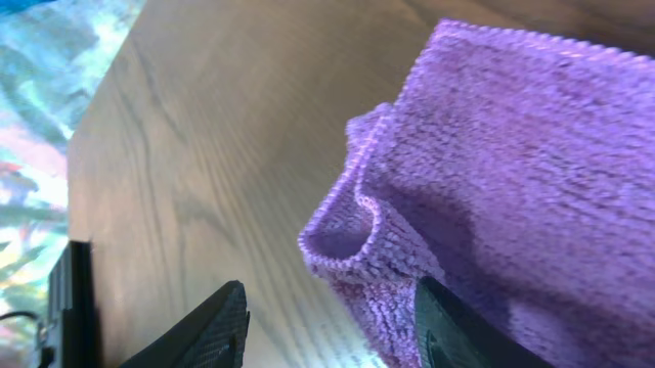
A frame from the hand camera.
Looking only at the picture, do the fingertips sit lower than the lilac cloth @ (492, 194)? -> Yes.
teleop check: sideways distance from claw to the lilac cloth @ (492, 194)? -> 47mm to the right.
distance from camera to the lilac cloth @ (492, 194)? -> 92mm.
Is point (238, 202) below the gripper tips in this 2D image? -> No.
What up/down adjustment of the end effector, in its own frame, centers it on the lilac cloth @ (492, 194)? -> 30mm up.
